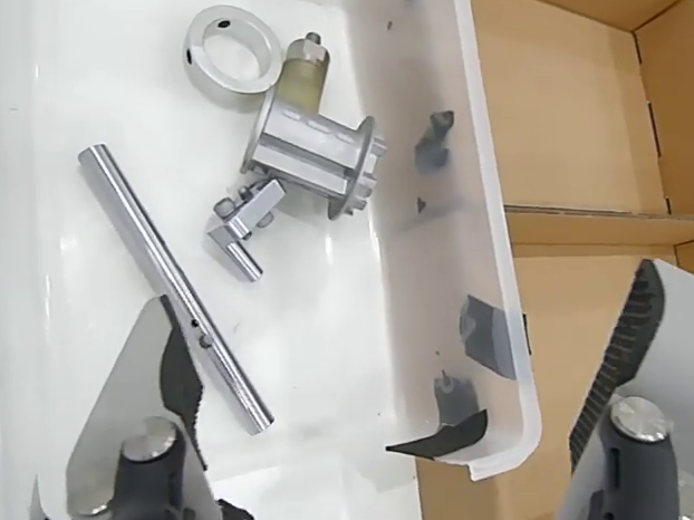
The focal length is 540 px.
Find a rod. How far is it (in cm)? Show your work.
Pixel: (136, 228)
Edge pixels: (87, 149), (261, 432)
Size in pixels = √((261 - 87)² + (432 - 149)²) = 332 px
Actual size ≈ 14.8 cm
Distance from the camera = focal length × actual size / size in pixels = 540 × 14.8 / 332 = 24.1 cm
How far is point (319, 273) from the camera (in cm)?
29.6
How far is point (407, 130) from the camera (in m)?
0.30
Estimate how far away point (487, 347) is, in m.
0.26
